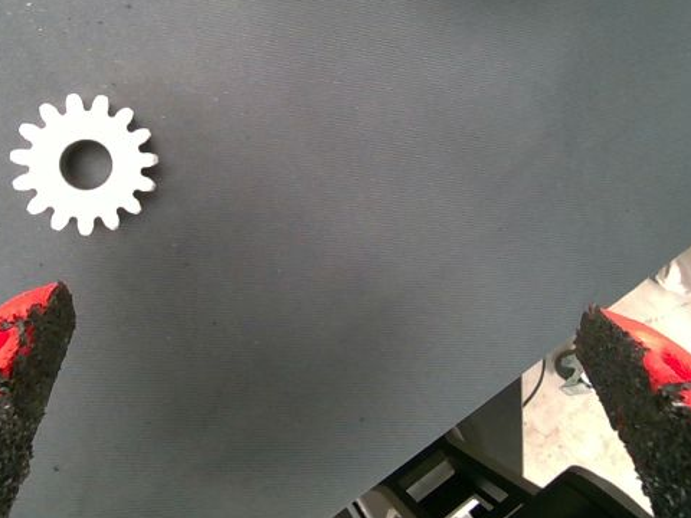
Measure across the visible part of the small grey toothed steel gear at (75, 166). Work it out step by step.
Real span ≈ 3.7 cm
Endpoints: (15, 187), (139, 146)
Span in pixels = sqrt((139 - 15)^2 + (187 - 146)^2) = 131 px
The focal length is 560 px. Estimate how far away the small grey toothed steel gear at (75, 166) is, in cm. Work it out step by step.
Distance from the camera = focal length * real span / span in pixels = 560 * 3.7 / 131 = 15.8 cm
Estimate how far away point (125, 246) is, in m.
0.190
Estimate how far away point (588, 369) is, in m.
0.098
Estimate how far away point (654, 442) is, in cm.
7.9
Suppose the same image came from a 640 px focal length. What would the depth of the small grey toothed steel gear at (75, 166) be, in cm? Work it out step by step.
Distance from the camera = focal length * real span / span in pixels = 640 * 3.7 / 131 = 18.1 cm
